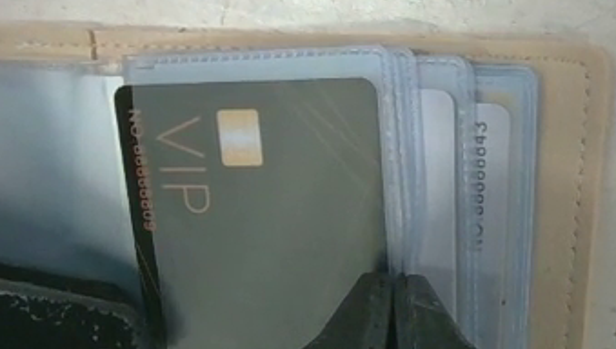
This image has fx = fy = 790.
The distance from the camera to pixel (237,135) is 0.157m.
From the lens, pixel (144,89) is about 0.161m away.
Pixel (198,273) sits 0.167m from the camera.
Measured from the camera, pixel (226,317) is 0.168m away.
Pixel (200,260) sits 0.167m from the camera.
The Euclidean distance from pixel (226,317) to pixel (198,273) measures 0.011m.
